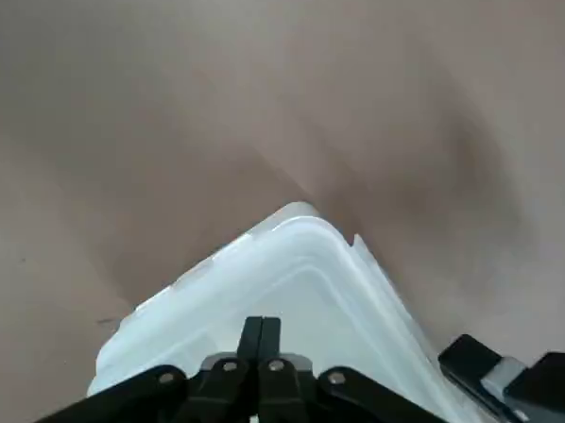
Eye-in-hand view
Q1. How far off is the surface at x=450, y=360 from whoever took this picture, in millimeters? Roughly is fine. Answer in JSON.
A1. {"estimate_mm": 208}

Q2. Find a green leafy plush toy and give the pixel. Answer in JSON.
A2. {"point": null}

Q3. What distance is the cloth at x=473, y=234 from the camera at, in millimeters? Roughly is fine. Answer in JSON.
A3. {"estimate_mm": null}

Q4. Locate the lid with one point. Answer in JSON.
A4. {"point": [292, 280]}

